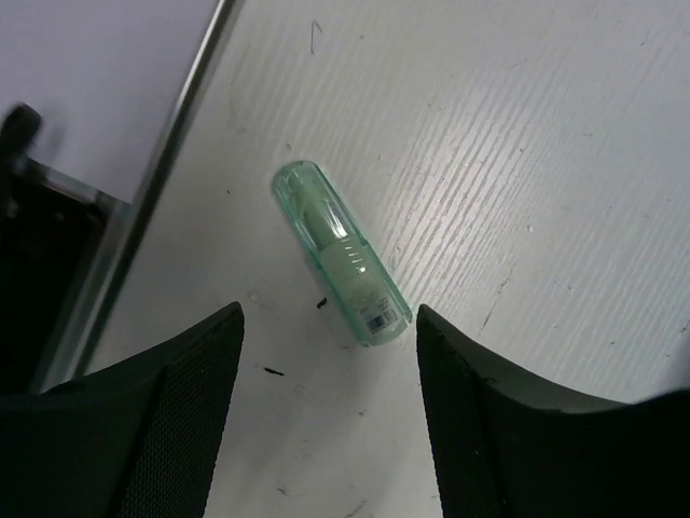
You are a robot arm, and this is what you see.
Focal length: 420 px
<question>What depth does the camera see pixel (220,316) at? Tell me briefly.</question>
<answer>That's 0.131 meters.</answer>
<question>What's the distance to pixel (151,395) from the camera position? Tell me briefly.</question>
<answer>Close to 0.081 meters.</answer>
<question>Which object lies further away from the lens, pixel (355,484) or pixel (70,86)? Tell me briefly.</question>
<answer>Looks like pixel (355,484).</answer>
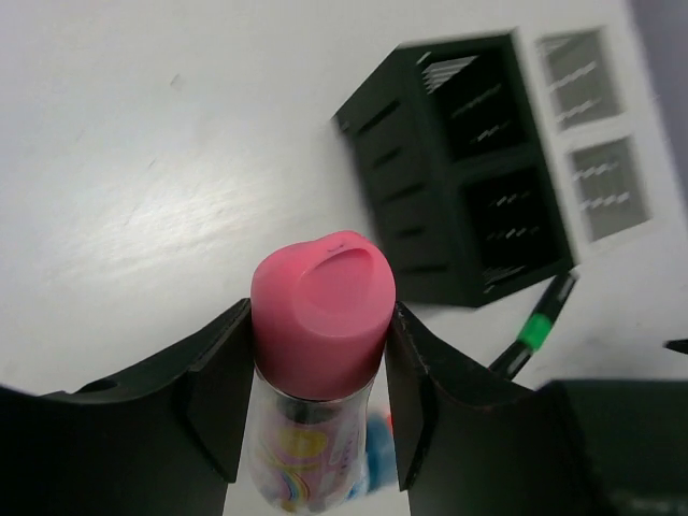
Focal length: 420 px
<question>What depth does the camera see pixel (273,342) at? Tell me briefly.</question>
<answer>That's 0.124 meters.</answer>
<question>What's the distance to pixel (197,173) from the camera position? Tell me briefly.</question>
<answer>Close to 0.365 meters.</answer>
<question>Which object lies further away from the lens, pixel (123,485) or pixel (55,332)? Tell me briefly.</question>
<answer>Looks like pixel (55,332).</answer>
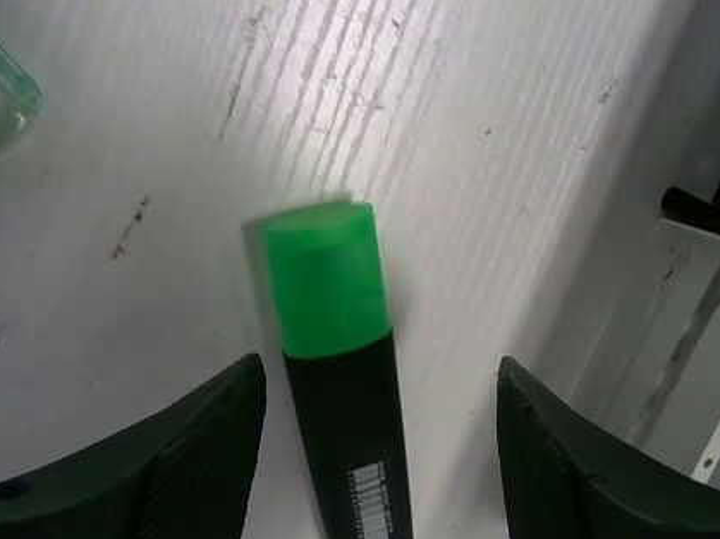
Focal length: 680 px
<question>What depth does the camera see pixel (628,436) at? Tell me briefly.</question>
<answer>That's 0.195 meters.</answer>
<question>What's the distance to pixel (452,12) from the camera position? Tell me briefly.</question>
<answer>Close to 0.159 meters.</answer>
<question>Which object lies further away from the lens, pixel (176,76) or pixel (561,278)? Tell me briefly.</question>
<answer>Looks like pixel (561,278).</answer>
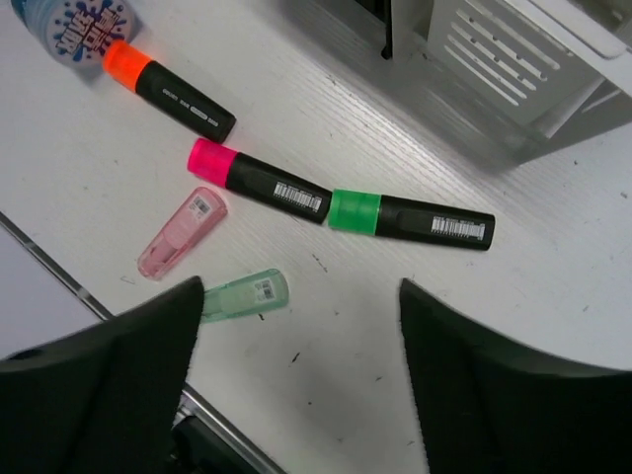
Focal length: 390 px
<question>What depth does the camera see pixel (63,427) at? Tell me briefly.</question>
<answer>That's 0.069 meters.</answer>
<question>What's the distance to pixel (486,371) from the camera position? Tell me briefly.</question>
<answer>Close to 0.073 meters.</answer>
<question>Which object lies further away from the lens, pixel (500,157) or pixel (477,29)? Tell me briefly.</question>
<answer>Looks like pixel (500,157).</answer>
